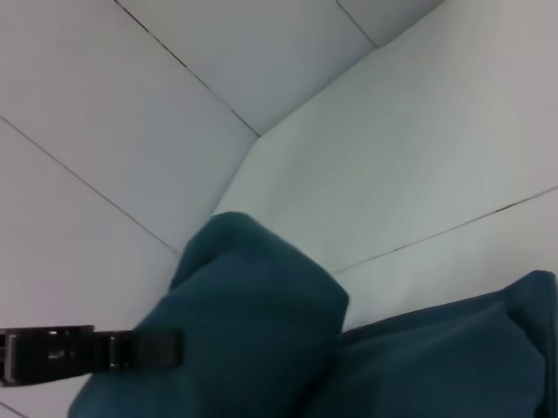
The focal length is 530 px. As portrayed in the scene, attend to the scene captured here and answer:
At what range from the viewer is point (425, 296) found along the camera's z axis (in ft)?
1.387

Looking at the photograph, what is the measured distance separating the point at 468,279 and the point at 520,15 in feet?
1.327

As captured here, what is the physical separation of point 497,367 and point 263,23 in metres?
0.888

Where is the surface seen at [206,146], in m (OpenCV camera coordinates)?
(-0.178, -0.150, 1.217)

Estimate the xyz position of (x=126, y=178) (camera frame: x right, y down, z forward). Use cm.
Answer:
(-31.5, -6.6, 106.6)

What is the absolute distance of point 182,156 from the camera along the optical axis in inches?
45.97

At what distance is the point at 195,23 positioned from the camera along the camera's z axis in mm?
1109

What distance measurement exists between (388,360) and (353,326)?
0.269 feet

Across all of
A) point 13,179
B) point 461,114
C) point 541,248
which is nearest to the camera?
point 541,248

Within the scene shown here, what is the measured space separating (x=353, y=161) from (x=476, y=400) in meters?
0.455

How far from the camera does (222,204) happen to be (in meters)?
1.164

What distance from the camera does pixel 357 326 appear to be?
467mm

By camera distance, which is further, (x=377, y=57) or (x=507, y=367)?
(x=377, y=57)

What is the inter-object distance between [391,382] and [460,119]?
1.064 feet

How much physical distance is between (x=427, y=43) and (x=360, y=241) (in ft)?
1.400

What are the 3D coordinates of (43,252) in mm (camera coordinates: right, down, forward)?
(-416, 72, 923)

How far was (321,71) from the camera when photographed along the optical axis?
1.097 metres

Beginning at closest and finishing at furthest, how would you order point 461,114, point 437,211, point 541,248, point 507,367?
point 507,367
point 541,248
point 437,211
point 461,114

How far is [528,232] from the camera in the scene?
38.3 cm

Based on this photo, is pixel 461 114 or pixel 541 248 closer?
pixel 541 248

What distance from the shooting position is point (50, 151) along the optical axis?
977 mm

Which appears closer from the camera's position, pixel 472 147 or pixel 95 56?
pixel 472 147

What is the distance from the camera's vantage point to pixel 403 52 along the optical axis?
895mm
